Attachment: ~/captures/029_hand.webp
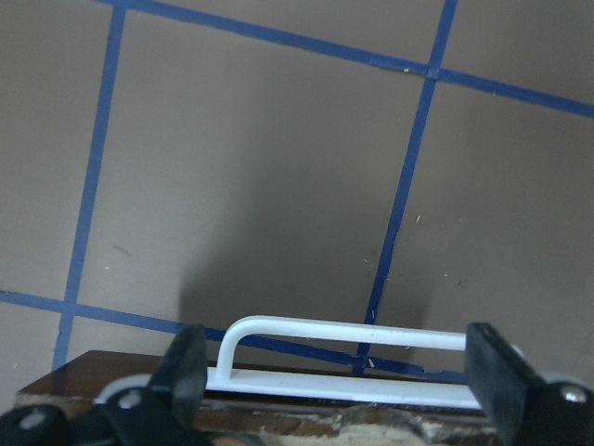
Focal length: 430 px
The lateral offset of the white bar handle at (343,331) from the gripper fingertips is 0.7 cm to the right.
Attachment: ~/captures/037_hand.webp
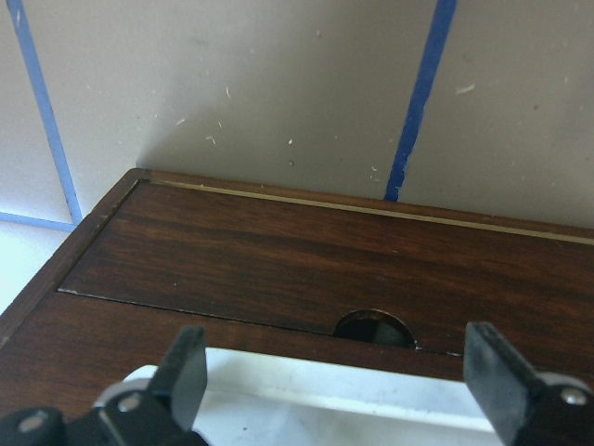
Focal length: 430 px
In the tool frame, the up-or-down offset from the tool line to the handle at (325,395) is 3.6 cm down.
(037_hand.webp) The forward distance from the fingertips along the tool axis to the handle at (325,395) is 1.2 cm.
